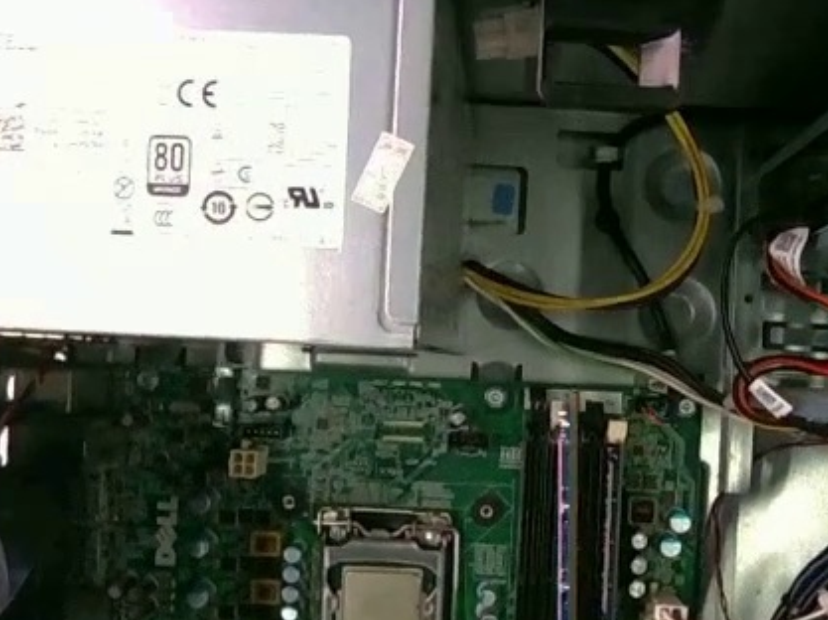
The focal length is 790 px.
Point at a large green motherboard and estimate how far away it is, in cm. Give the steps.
Position in the image: (304, 541)
Edge pixels: (109, 592), (514, 601)
Span in pixels = √((514 − 109)² + (601 − 592)²) = 405 px
True span ≈ 15.4 cm
Depth = focal length × true span / span in pixels = 790 × 15.4 / 405 = 30.0 cm
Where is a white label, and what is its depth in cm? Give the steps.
Position in the image: (374, 191)
Edge pixels: (367, 208), (398, 137)
Span in pixels = √((398 − 367)² + (208 − 137)²) = 77 px
True span ≈ 1.5 cm
Depth = focal length × true span / span in pixels = 790 × 1.5 / 77 = 15.4 cm
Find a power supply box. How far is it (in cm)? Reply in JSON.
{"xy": [157, 138], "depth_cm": 15.6}
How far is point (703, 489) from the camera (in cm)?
30.8
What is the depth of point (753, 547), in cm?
31.4
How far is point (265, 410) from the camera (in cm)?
29.6
